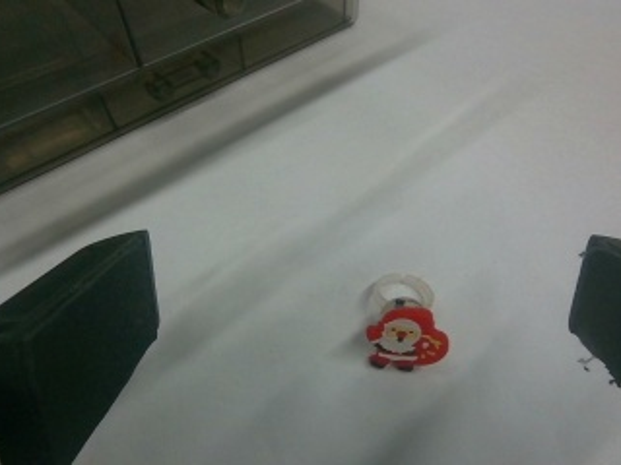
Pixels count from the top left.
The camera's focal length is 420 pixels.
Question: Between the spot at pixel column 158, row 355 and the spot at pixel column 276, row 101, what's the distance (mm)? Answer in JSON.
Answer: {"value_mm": 134}

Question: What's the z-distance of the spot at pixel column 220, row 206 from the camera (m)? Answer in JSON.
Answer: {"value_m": 0.175}

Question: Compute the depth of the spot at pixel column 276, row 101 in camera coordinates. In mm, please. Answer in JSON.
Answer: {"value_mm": 214}

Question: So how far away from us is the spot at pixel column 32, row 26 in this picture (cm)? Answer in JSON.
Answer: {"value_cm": 15.0}

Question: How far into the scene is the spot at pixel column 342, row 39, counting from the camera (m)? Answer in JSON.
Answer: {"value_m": 0.246}

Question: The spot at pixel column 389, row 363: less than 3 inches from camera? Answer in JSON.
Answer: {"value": false}

